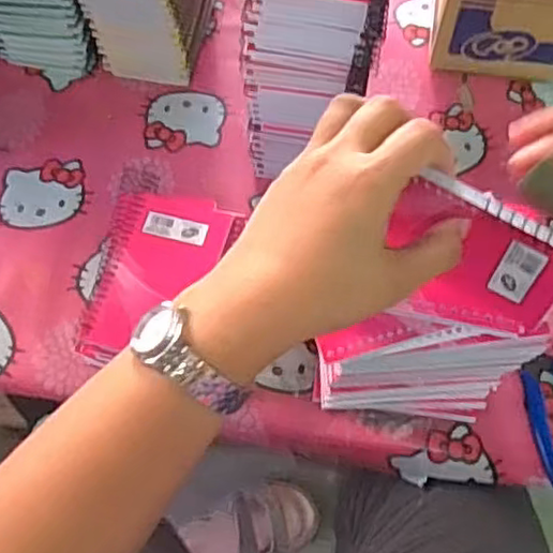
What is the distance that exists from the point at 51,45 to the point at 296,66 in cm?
30.9

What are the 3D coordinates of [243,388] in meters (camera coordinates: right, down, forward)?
(-0.014, 0.049, 0.320)

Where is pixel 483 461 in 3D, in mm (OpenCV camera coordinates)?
(164, 144, 566)

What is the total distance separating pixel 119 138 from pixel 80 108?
0.060m

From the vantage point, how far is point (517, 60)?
680 mm

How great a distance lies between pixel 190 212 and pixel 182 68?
201 millimetres

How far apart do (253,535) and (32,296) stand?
0.693 meters

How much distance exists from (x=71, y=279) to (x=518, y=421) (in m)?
0.398

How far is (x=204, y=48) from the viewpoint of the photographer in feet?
2.402

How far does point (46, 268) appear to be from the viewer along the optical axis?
0.638 meters

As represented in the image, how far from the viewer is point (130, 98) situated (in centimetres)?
71.9

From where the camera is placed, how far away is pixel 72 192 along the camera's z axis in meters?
0.673

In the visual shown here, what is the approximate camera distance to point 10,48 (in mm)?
717

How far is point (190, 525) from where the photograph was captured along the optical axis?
1.158m

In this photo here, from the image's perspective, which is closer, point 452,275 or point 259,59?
point 452,275

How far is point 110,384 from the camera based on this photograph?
0.319m

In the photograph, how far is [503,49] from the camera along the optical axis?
2.195 feet

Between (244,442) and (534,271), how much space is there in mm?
309

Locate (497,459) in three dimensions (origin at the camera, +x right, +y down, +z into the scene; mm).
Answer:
(175, 143, 566)
